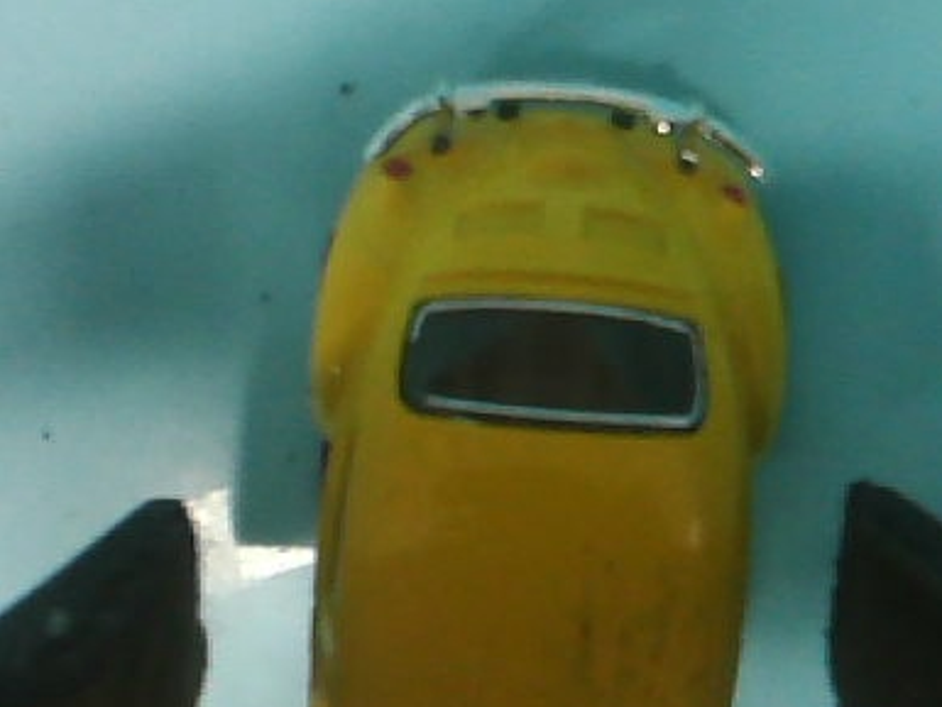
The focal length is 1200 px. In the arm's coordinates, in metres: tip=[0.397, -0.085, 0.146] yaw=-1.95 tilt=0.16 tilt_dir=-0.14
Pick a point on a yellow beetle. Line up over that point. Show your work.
Yellow beetle: pixel (546, 355)
Spot straight below the gripper: (504, 639)
Error right in the image ≈ 0.002 m
Error up in the image ≈ 0.030 m
Image right, in the arm's axes = (cos(yaw), sin(yaw)) = (cos(-1.95), sin(-1.95)) = (-0.370, -0.929)
Image up, in the arm's axes = (-sin(yaw), cos(yaw)) = (0.929, -0.370)
Move = error right × image right + error up × image up = 0.002 × (-0.370, -0.929) + 0.030 × (0.929, -0.370) = (0.027, -0.013) m
Target = tip + move = (0.397, -0.085) + (0.027, -0.013) = (0.424, -0.098) m
Distance to move = √(0.027² + (-0.013)²) = 0.030 m
Lined up before moving (within 0.02 m)? 0.030 ≥ 0.02, so no
